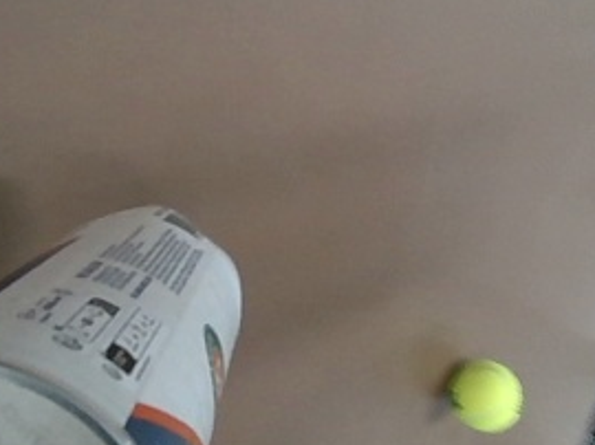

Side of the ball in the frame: right.
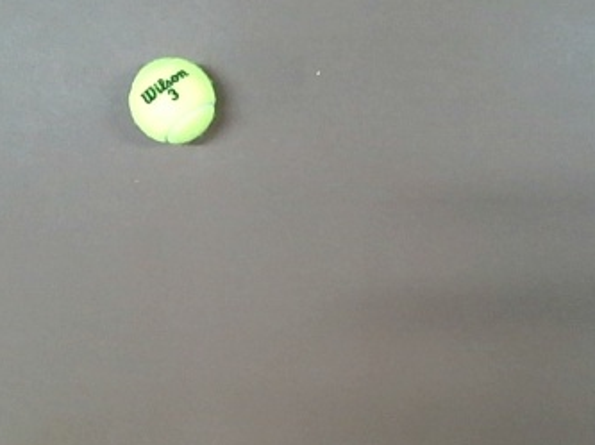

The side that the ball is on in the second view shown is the left.
